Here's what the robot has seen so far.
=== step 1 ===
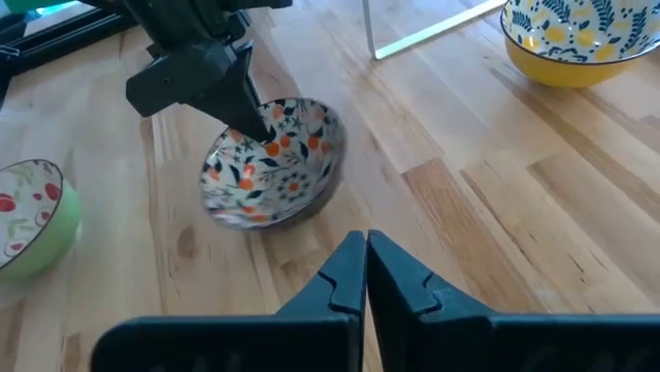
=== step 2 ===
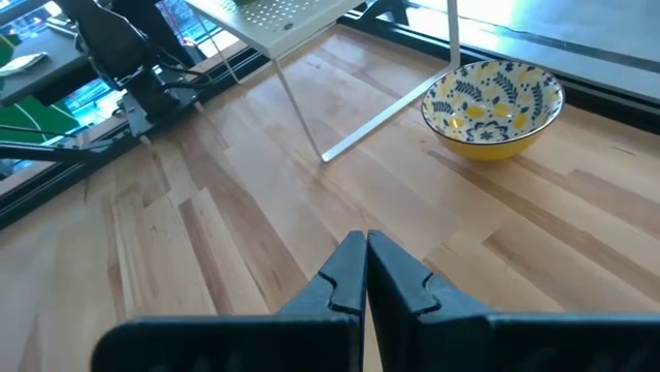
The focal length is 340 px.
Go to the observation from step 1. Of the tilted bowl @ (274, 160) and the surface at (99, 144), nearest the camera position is the tilted bowl @ (274, 160).
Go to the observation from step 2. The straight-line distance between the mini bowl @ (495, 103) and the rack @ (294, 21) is 22.0cm.
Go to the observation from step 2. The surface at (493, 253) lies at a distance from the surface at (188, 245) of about 31.9cm.
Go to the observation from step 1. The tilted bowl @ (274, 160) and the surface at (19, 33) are 61.9cm apart.
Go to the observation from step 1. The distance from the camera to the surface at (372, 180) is 29.4cm.
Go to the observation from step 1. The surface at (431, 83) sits 34.2cm from the camera.
